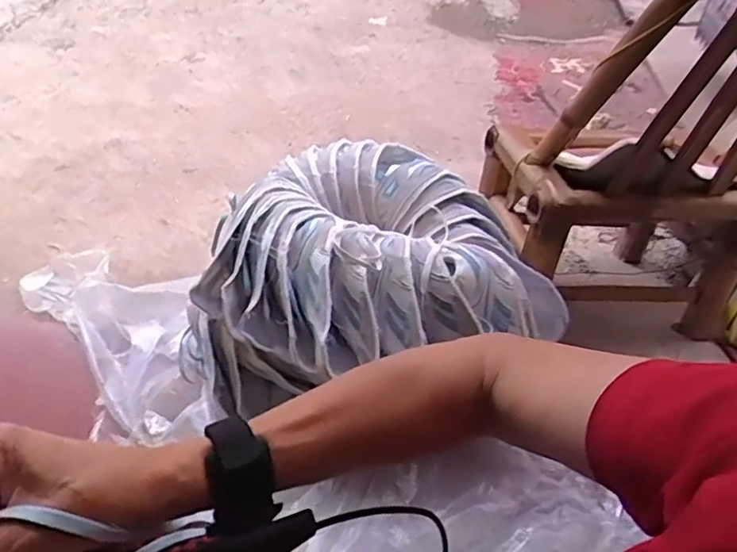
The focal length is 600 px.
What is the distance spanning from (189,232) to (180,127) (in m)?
0.465

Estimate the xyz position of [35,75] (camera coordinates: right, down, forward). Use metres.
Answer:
(-1.028, -0.619, 1.866)

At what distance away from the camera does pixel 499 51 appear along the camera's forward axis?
2014 mm

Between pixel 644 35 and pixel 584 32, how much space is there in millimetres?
1733

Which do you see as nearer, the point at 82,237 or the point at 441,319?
the point at 441,319

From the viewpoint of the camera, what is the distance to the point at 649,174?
893 mm

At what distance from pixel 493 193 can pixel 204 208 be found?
2.078 feet

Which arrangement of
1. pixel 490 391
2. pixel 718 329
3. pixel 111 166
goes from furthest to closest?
pixel 111 166 → pixel 718 329 → pixel 490 391

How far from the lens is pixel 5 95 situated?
177.1cm

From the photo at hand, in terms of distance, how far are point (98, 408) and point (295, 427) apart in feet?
2.250

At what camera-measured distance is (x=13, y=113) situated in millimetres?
1720

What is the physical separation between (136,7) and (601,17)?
1.706 m

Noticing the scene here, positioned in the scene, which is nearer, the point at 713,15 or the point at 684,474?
the point at 684,474

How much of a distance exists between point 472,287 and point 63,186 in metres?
1.118

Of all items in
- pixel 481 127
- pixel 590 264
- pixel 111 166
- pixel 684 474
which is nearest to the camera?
pixel 684 474

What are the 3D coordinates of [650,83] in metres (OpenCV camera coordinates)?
(0.823, -0.563, 1.768)

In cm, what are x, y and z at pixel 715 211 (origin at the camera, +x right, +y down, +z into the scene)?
(53.4, -10.0, 93.2)

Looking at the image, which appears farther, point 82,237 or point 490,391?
point 82,237

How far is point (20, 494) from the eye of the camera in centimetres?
31.0

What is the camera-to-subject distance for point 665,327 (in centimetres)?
107.3

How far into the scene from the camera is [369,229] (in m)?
0.772

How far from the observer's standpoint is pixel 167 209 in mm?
1345

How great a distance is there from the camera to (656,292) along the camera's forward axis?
3.423ft
